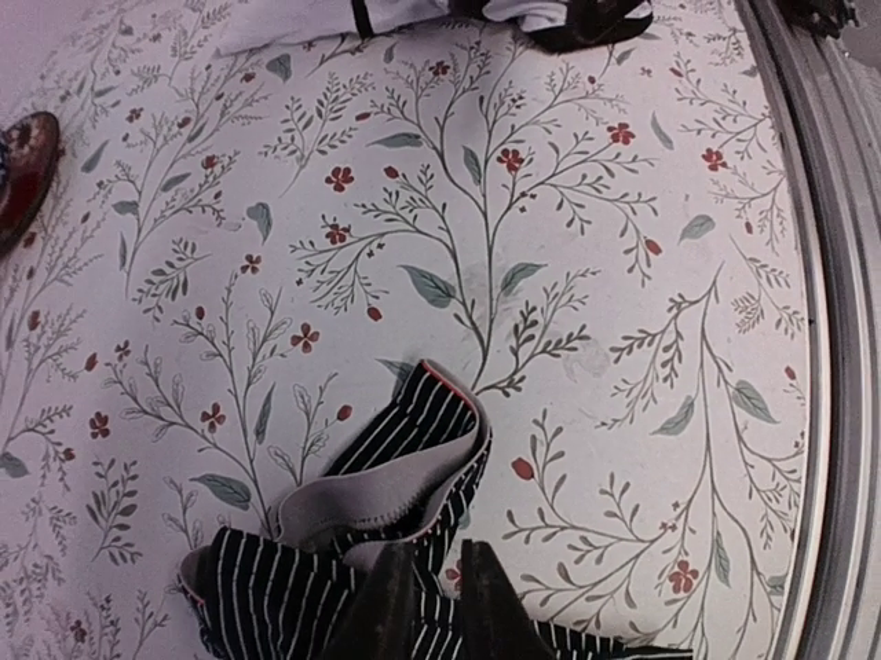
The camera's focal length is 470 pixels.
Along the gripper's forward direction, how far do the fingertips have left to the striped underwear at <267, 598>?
2.1 centimetres

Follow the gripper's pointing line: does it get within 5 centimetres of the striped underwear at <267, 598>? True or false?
false

